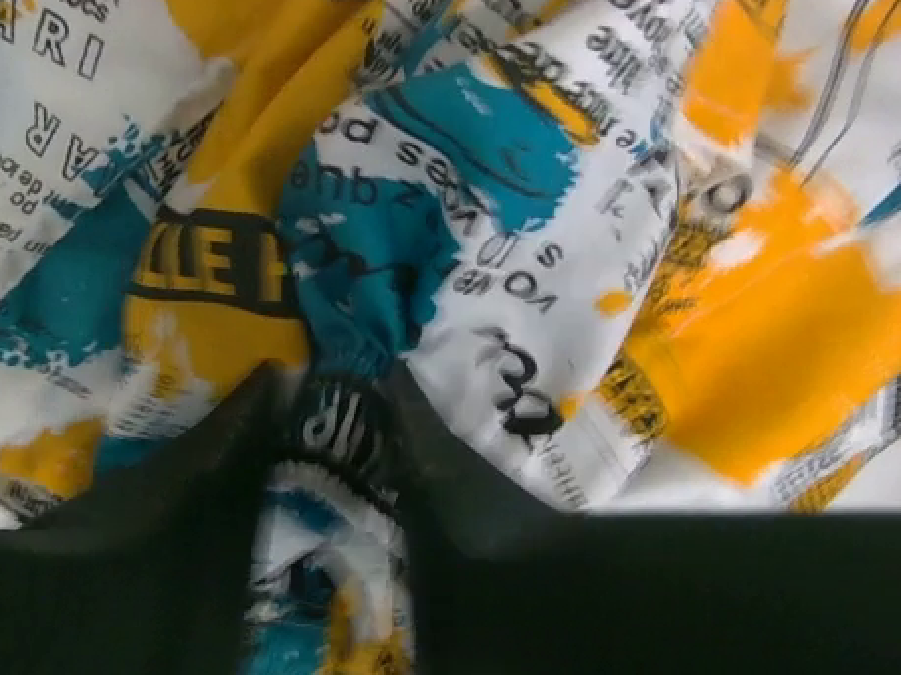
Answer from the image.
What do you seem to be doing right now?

Gripping or handling fabric

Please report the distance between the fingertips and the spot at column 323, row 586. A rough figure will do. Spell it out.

four centimetres

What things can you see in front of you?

Patterned fabric and dark gripper fingers

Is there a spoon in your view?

No, there is no spoon in view.

